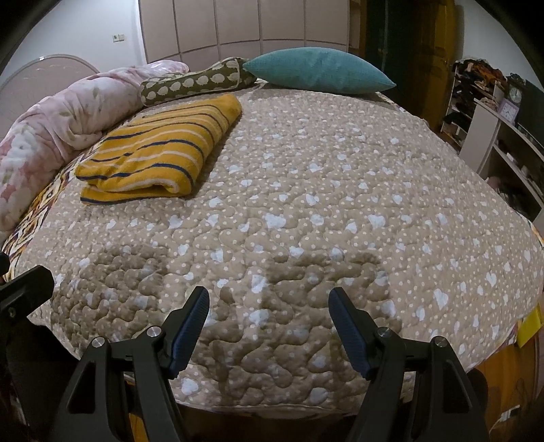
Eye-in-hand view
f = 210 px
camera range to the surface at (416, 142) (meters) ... 0.29
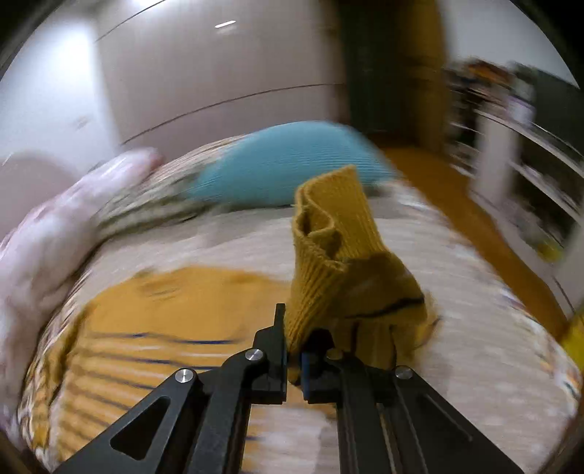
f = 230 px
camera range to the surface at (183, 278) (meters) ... 0.35
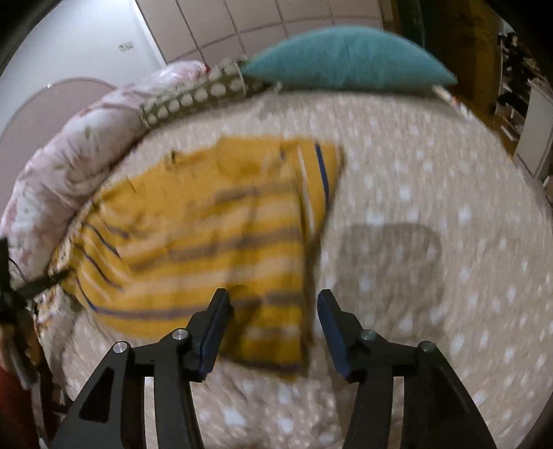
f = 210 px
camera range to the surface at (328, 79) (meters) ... 0.31
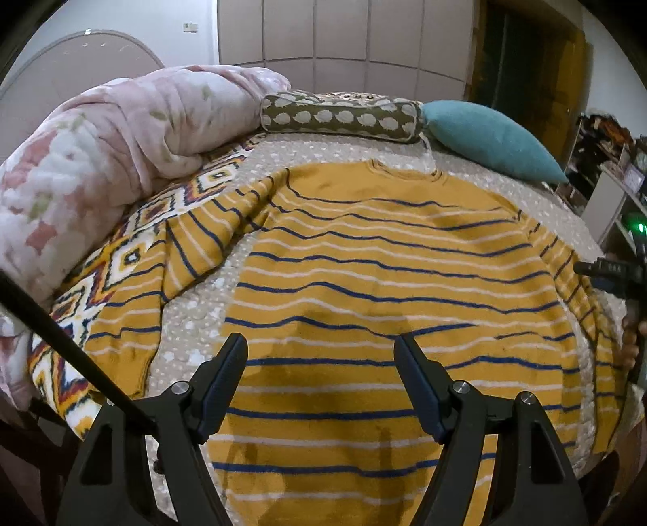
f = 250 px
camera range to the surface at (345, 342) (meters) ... 0.18
